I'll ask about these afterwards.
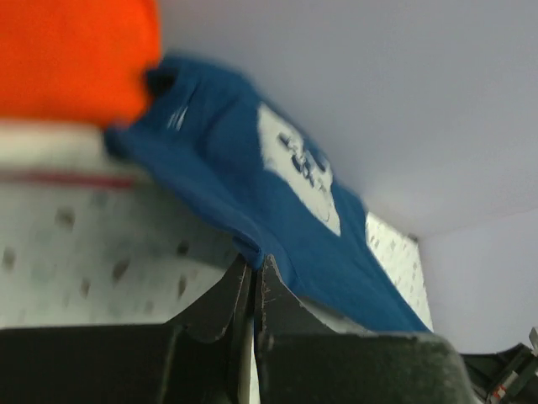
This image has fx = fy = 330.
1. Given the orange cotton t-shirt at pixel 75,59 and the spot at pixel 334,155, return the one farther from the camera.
the spot at pixel 334,155
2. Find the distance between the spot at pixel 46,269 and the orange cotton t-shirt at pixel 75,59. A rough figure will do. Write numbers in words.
nineteen centimetres
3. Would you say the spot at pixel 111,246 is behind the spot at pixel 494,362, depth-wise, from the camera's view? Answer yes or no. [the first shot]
no
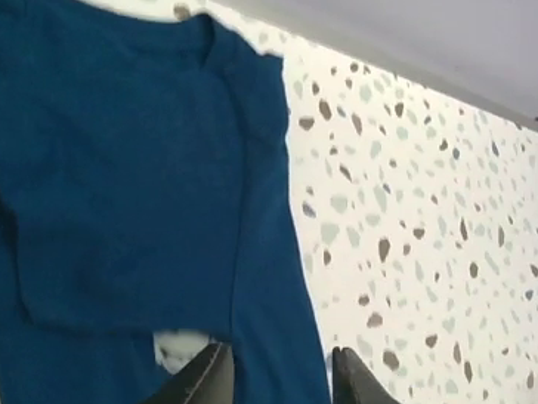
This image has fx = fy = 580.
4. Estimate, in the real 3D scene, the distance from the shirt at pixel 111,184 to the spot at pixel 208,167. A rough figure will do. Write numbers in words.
eight centimetres
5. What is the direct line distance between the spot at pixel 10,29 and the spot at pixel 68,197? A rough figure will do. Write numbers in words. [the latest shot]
eleven centimetres
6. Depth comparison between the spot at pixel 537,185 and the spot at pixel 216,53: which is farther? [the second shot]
the spot at pixel 537,185
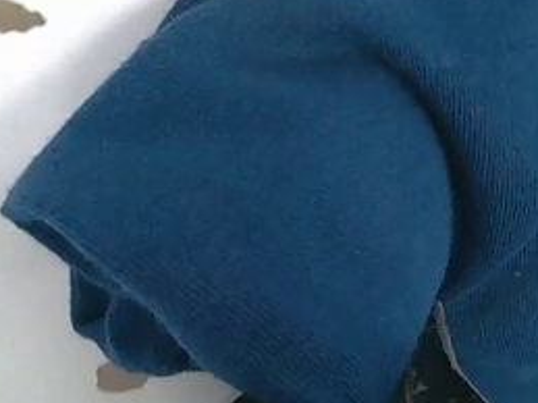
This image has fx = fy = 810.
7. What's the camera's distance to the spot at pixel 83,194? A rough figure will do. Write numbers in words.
ten centimetres
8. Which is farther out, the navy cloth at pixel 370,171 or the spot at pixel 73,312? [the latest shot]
the spot at pixel 73,312
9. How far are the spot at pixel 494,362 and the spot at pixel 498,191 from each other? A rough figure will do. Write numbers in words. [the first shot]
forty-seven centimetres
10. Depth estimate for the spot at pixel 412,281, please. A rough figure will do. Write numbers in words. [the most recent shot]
eleven centimetres
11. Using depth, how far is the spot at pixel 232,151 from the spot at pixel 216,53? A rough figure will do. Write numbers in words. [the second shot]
eight centimetres
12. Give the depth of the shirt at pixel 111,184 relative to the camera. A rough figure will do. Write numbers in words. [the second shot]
thirty-eight centimetres
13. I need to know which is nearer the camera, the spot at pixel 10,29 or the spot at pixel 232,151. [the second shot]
the spot at pixel 10,29
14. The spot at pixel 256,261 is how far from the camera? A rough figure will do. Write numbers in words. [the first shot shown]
thirteen centimetres
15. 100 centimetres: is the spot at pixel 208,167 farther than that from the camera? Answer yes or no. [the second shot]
no
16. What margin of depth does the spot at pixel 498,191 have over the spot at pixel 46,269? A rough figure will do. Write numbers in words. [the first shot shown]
fifty-two centimetres
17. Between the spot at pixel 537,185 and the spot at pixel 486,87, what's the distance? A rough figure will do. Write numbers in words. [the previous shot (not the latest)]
fifteen centimetres
